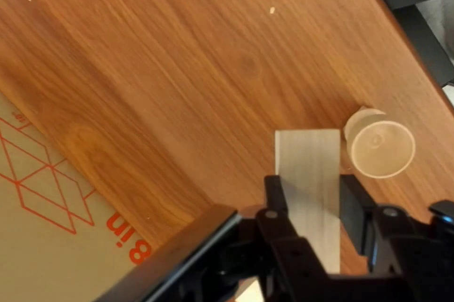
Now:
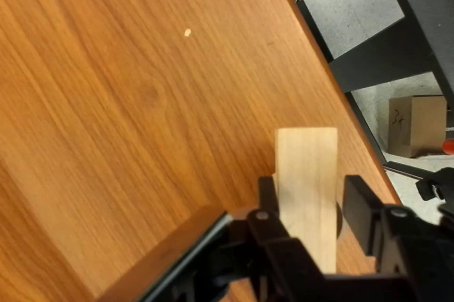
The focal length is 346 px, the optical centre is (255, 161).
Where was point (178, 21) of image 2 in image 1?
[263, 2]
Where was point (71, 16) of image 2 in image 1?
[182, 13]
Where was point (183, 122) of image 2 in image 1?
[276, 83]
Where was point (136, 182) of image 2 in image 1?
[246, 133]
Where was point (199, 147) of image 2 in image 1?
[291, 101]
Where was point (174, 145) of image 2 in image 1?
[272, 102]
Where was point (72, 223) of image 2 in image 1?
[205, 167]
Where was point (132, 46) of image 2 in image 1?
[230, 28]
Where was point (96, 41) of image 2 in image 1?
[202, 29]
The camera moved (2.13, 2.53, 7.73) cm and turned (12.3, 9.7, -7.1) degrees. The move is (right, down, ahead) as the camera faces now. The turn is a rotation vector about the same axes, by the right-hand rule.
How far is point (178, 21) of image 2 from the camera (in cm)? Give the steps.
Match in image 1: (263, 2)
Lens distortion: small
Corrected for the turn = (263, 2) rotated by (-12.3, -9.7, 7.1) degrees = (220, 83)
Parallax in y = 83 - 21 = 62 px
Pixels from centre = 83 - 161 = -78 px
Depth = (focal length × move down - pixels from centre × move ahead) / parallax = (346 × 2.53 - (-78) × 7.73) / 62 = (875.38 - (-602.94)) / 62 = 1478.32 / 62 = 23.8 cm
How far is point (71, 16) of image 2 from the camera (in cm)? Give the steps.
Match in image 1: (182, 13)
Lens distortion: small
Corrected for the turn = (182, 13) rotated by (-12.3, -9.7, 7.1) degrees = (140, 79)
Parallax in x = 140 - 71 = 69 px
Pixels from centre = 140 - 255 = -115 px
Depth = (focal length × move right - pixels from centre × move ahead) / parallax = (346 × 2.13 - (-115) × 7.73) / 69 = (736.98 - (-888.95)) / 69 = 1625.93 / 69 = 23.6 cm
